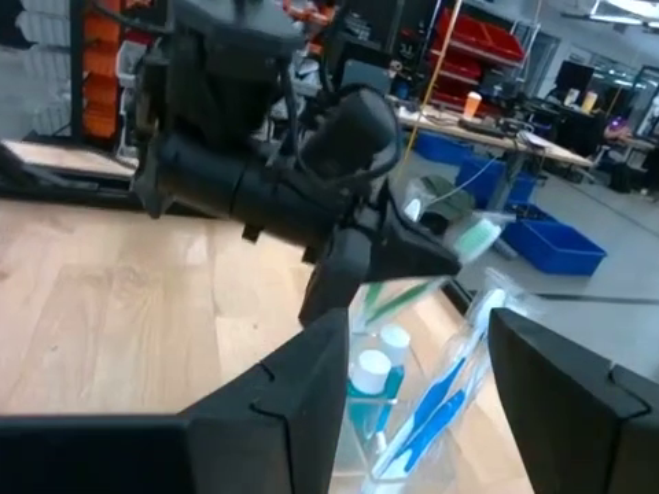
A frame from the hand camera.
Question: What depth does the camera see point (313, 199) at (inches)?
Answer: 10.7

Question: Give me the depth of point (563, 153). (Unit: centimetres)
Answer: 257.6

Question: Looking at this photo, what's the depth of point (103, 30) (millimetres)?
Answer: 2236

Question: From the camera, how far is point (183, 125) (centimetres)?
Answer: 26.0

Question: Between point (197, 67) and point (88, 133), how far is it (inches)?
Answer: 99.3

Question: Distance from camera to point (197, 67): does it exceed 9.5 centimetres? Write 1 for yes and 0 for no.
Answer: 1

